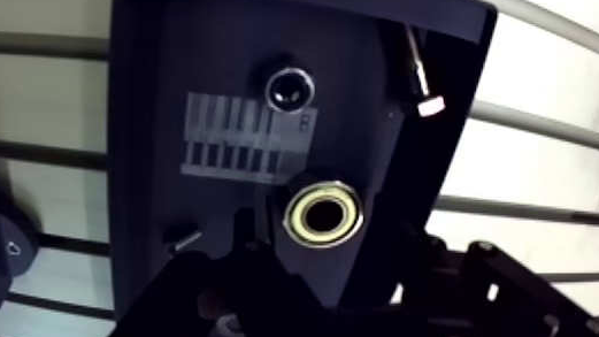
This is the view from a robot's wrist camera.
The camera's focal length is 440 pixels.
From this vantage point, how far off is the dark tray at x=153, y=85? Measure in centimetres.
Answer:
About 16.1 centimetres from the camera.
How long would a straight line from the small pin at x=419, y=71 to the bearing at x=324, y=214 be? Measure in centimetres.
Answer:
The distance is about 7.0 centimetres.
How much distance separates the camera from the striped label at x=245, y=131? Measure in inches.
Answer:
Estimated at 6.8 inches.
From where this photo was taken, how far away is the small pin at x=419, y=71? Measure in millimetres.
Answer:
It's 150 millimetres away.
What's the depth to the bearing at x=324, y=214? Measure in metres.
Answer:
Looks like 0.181 metres.
